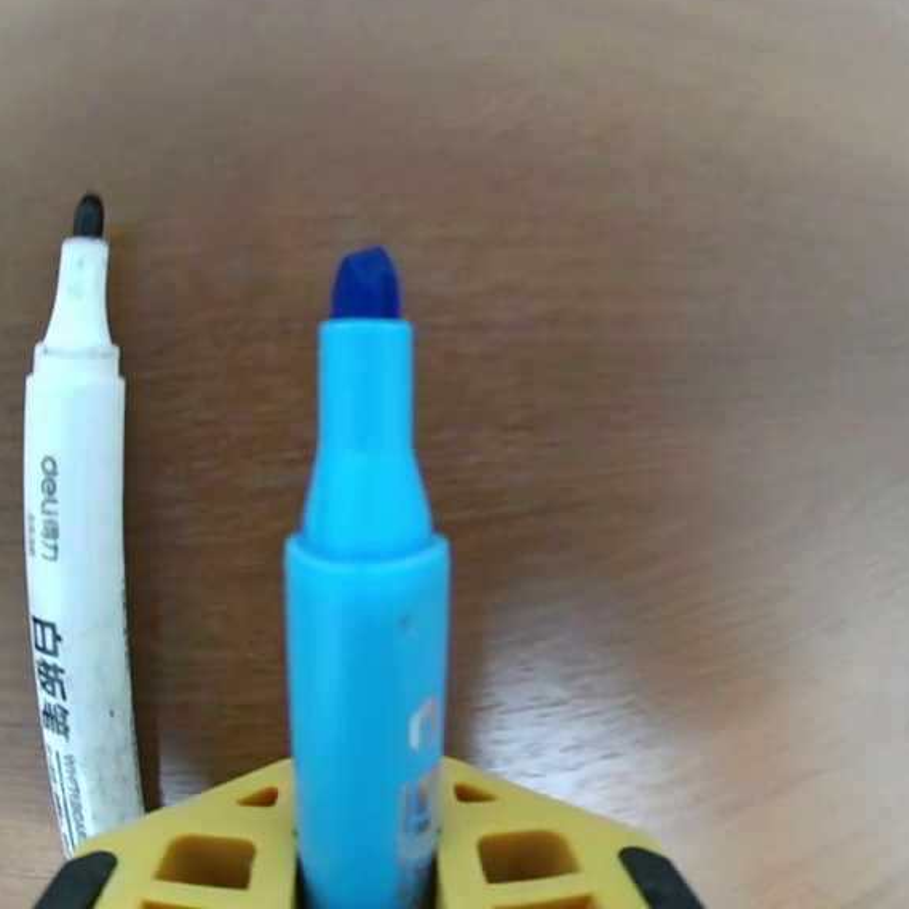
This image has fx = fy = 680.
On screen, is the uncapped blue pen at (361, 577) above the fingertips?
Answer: Yes.
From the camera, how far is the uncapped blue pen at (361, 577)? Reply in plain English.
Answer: Looks like 0.052 metres.
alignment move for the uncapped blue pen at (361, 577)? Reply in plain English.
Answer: Go 0.003 metres left and 0.051 metres up.
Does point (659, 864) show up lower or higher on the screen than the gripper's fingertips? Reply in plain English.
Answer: Point (659, 864) is lower in the picture.
